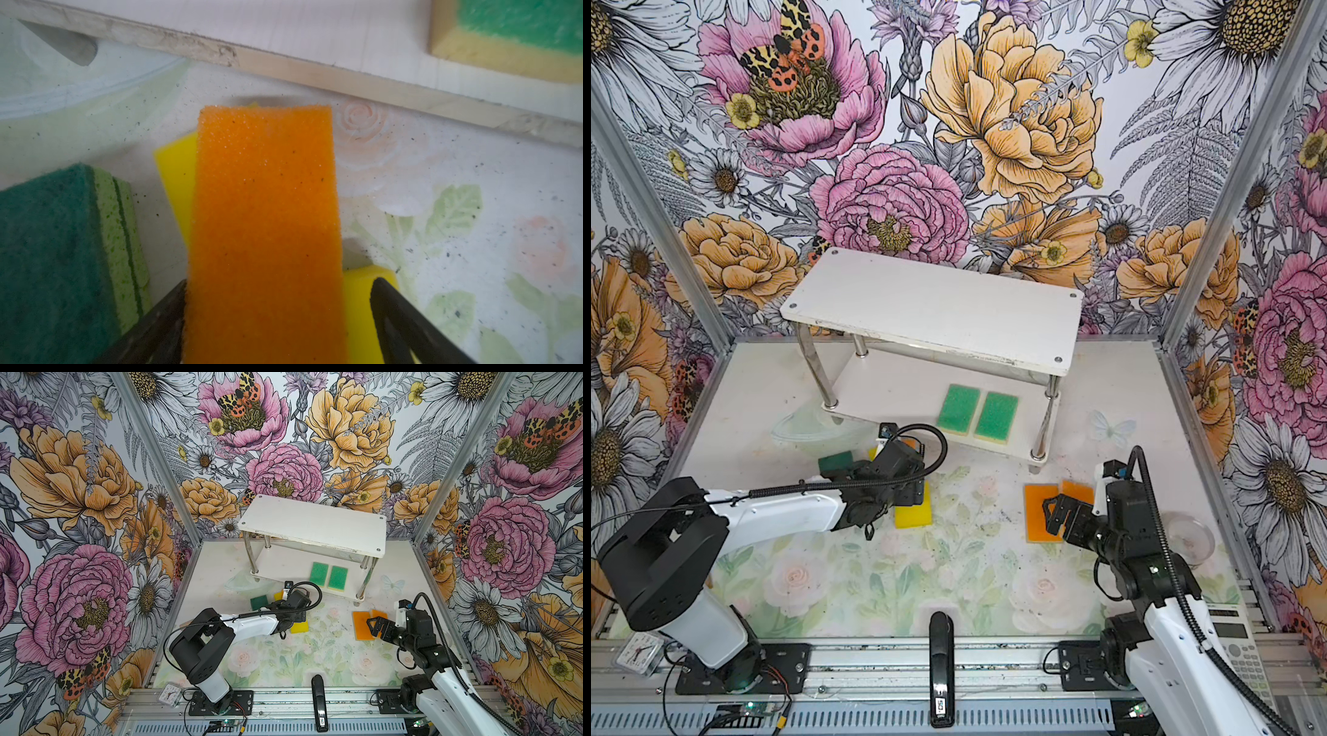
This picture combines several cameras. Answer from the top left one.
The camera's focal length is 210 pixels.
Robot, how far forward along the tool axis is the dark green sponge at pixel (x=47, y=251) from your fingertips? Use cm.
1.2 centimetres
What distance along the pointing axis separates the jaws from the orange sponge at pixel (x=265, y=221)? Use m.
0.013 metres
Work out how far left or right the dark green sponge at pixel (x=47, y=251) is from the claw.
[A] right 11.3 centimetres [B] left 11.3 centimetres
[B]
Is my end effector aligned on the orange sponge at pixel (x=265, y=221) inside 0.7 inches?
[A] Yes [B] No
[B]
